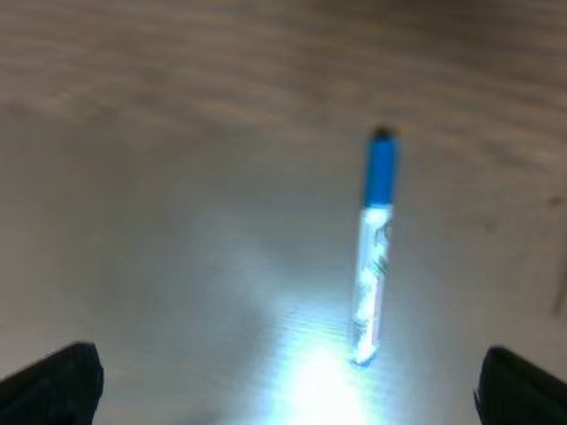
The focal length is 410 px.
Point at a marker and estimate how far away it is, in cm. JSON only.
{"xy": [383, 150], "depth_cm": 23.0}
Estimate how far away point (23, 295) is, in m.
0.289
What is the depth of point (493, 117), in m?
0.229
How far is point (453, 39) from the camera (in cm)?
22.4
